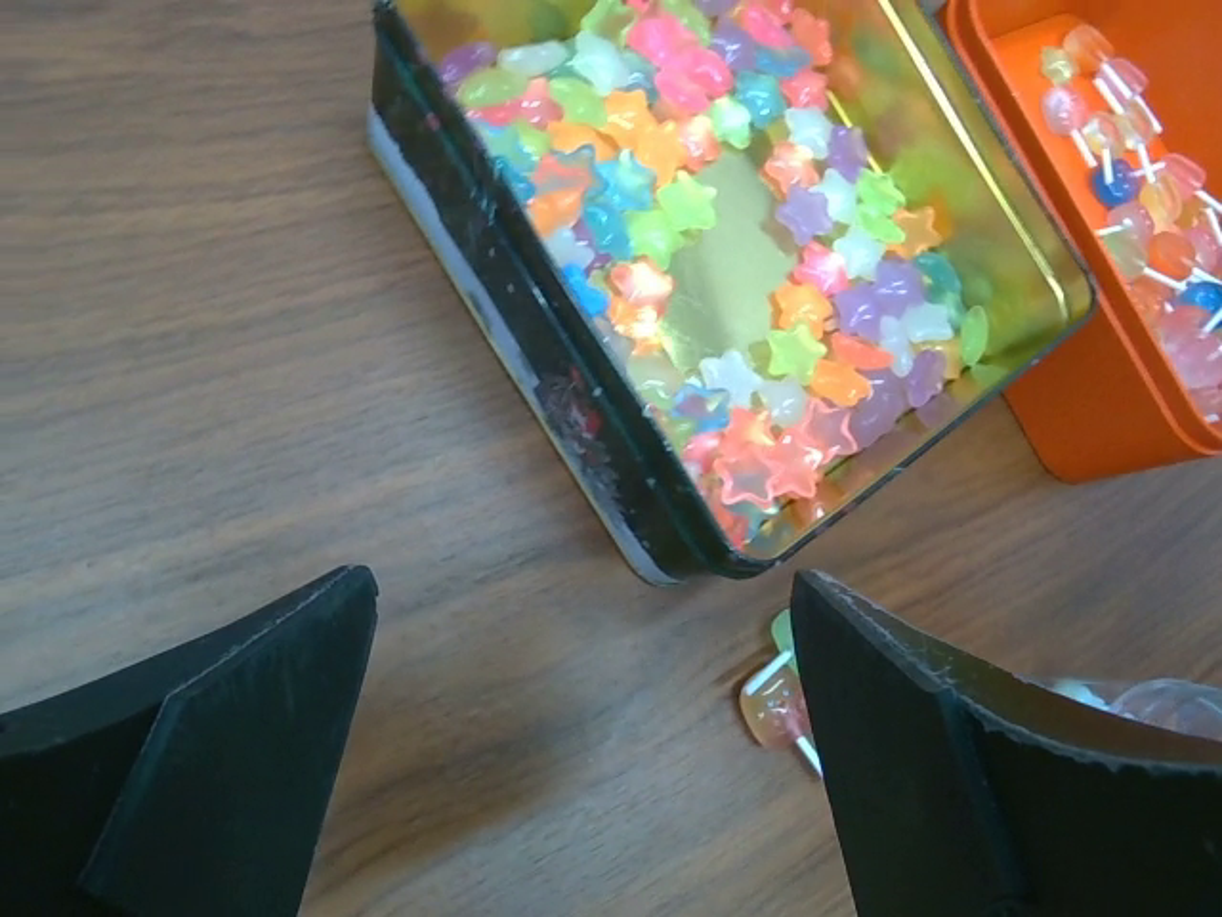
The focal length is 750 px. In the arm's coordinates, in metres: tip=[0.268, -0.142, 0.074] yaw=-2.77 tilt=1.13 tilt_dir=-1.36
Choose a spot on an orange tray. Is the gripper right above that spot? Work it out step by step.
Orange tray: at (1104, 409)
Going straight down, the gripper lands at: (517, 608)
Gap right in the picture ~ 0.199 m
Gap up in the picture ~ 0.072 m
Picture right, in the arm's axes = (cos(yaw), sin(yaw)) = (cos(-2.77), sin(-2.77)) = (-0.932, -0.363)
Picture up, in the arm's axes = (-sin(yaw), cos(yaw)) = (0.363, -0.932)
Move = gap right * picture right + gap up * picture up = 0.199 * (-0.932, -0.363) + 0.072 * (0.363, -0.932) = (-0.159, -0.139) m
Target = tip + move = (0.268, -0.142) + (-0.159, -0.139) = (0.109, -0.281) m
Distance to move = sqrt((-0.159)**2 + (-0.139)**2) = 0.211 m
Lined up (within 0.02 m)? 0.211 >= 0.02, so no
